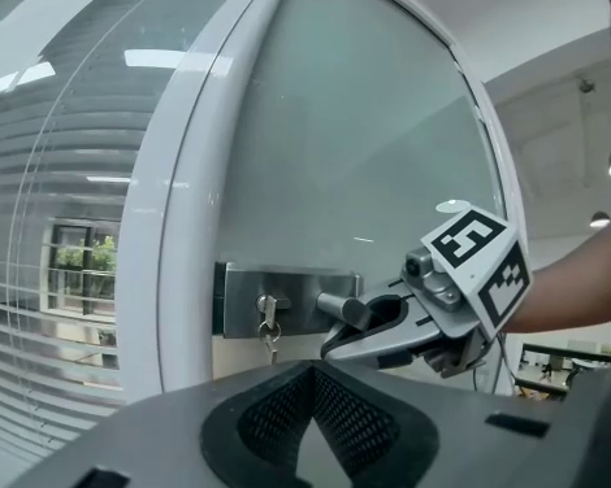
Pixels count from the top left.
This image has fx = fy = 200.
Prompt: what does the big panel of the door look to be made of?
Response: It looks like frosted glass.

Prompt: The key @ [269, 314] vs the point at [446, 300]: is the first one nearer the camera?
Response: no

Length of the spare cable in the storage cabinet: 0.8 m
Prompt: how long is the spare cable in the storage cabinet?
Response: 0.8 m

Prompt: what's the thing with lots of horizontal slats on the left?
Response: window blinds

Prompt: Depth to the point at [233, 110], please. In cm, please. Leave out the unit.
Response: 16.7

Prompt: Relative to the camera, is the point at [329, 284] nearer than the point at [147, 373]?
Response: no

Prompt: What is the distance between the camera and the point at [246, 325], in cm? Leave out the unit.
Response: 16.8

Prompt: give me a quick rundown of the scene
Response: A gripper with black and white square markers on it is at the handle of a door, with someone's arm behind it. Keys hang from the lock next to the handle, and there are window blinds on the left. Another gripper's dark fingers show at the bottom of the view.

